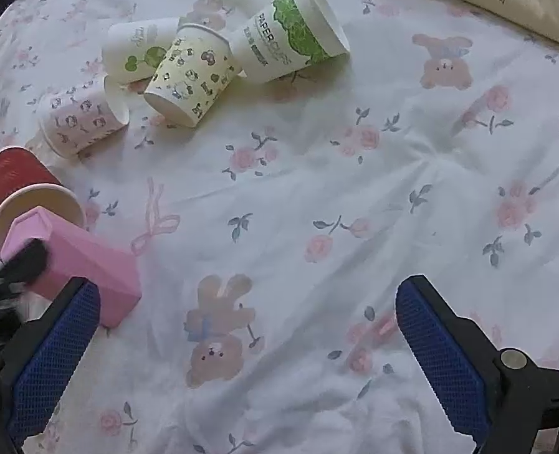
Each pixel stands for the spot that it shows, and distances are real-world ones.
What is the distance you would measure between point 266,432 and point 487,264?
16.4 cm

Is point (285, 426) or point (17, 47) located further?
point (17, 47)

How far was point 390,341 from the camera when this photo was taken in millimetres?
218

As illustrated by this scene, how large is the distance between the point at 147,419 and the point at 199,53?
0.926 ft

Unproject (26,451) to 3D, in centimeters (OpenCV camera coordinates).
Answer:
(-20.6, 20.3, 23.3)

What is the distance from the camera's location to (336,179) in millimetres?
268

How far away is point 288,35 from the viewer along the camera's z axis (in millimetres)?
260

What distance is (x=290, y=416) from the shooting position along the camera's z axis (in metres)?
0.212

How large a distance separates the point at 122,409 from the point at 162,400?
0.119ft

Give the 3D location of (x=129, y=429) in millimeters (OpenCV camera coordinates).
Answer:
(-102, 149, 233)

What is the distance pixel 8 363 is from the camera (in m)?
0.068

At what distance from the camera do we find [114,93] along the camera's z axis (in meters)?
0.323

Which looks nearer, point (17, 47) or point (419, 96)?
point (419, 96)

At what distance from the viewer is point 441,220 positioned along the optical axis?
0.755ft

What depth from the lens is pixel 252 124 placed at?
1.009ft

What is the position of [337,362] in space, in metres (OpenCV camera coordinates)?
(0.036, 0.083, 0.224)

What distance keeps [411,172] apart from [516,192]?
75mm

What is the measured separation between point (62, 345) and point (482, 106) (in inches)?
11.22

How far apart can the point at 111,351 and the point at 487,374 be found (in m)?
0.264

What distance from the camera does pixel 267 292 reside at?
24.9cm

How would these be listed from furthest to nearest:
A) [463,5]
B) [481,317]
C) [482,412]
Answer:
[463,5] → [481,317] → [482,412]

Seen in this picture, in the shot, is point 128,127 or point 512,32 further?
point 128,127

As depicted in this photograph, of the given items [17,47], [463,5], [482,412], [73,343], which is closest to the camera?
[482,412]
